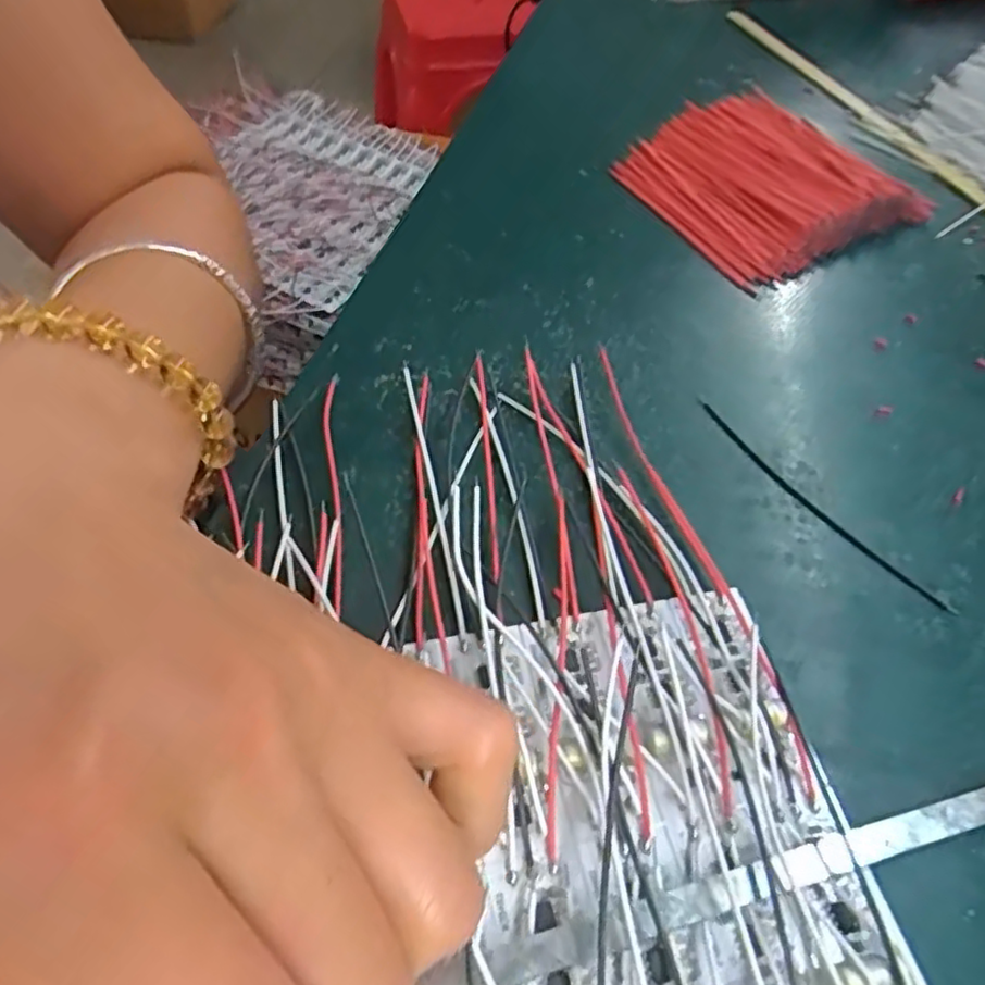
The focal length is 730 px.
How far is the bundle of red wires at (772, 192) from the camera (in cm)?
27.9
